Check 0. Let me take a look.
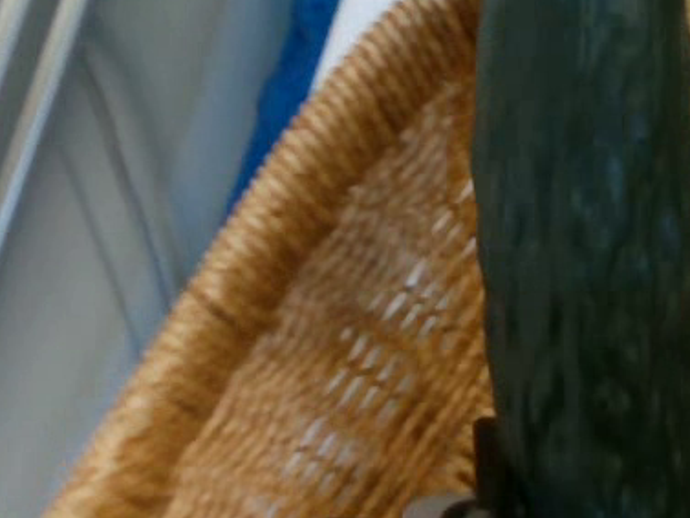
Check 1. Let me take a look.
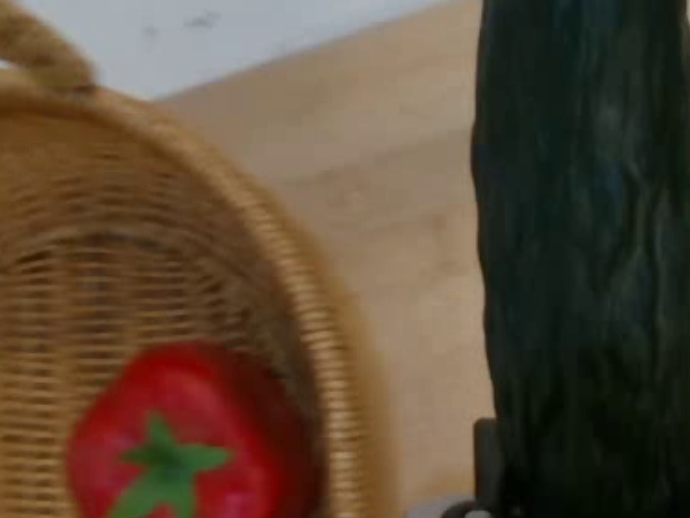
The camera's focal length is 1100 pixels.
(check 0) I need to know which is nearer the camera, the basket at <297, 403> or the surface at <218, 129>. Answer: The basket at <297, 403>.
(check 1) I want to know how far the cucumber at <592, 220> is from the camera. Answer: 13.5 cm.
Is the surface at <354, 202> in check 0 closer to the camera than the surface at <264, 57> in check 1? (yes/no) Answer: Yes.
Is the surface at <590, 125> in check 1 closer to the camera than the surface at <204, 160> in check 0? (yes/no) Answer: Yes.
